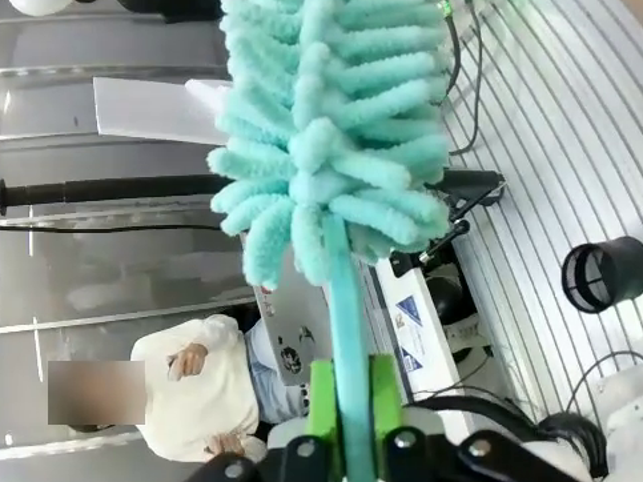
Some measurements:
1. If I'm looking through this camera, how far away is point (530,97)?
Point (530,97) sits about 54.5cm away.
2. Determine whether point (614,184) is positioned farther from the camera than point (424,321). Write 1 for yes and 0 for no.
0
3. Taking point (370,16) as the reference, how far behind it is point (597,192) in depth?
It's 32.4cm deeper.
